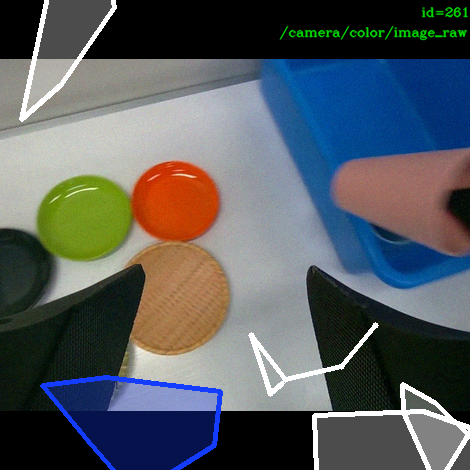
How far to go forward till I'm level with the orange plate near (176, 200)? 29.4cm.
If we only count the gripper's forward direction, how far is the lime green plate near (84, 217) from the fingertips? 25.2cm.
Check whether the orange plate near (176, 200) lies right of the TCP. No.
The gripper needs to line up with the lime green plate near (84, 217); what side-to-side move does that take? Left by 25.1cm.
